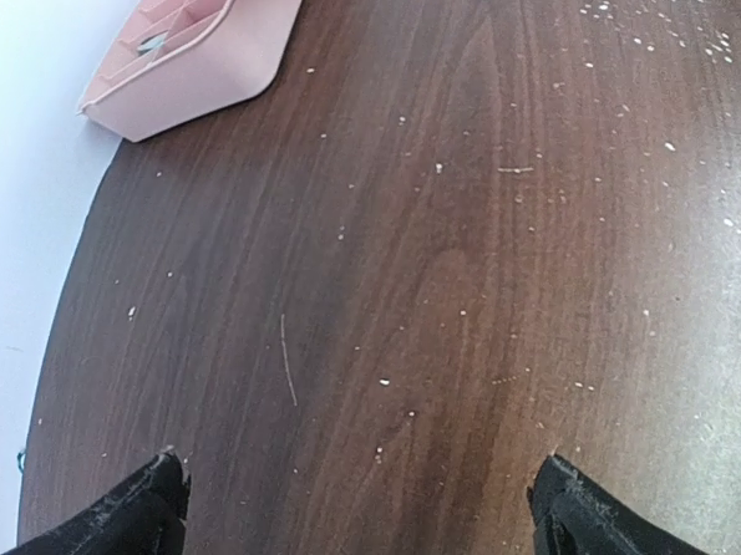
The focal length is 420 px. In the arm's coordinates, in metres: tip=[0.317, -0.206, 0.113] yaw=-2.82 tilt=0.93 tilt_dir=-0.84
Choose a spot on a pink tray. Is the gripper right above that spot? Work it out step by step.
Pink tray: at (202, 41)
Spot straight below the gripper: (460, 461)
Offset right in the image ≈ -0.139 m
Offset up in the image ≈ 0.275 m
Image right, in the arm's axes = (cos(yaw), sin(yaw)) = (cos(-2.82), sin(-2.82)) = (-0.949, -0.316)
Image up, in the arm's axes = (-sin(yaw), cos(yaw)) = (0.316, -0.949)
Move = offset right × image right + offset up × image up = -0.139 × (-0.949, -0.316) + 0.275 × (0.316, -0.949) = (0.219, -0.217) m
Goal = tip + move = (0.317, -0.206) + (0.219, -0.217) = (0.536, -0.423) m
Distance to move = √(0.219² + (-0.217)²) = 0.308 m
Lined up (within 0.02 m)? 0.308 ≥ 0.02, so no
